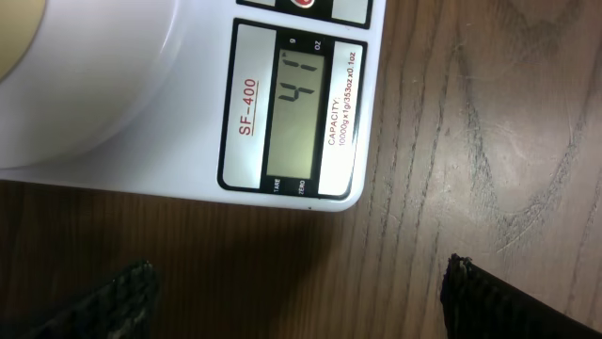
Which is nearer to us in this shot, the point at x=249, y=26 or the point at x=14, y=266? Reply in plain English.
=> In the depth comparison of the point at x=249, y=26 and the point at x=14, y=266, the closer one is the point at x=249, y=26.
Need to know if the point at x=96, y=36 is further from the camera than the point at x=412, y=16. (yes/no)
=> no
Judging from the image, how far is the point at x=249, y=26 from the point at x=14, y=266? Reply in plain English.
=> A straight line from the point at x=249, y=26 to the point at x=14, y=266 would be 15.5 centimeters long.
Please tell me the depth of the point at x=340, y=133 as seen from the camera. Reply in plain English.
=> The camera is separated from the point at x=340, y=133 by 13.1 centimeters.
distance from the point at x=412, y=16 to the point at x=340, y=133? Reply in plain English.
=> The estimated distance from the point at x=340, y=133 to the point at x=412, y=16 is 7.1 centimeters.
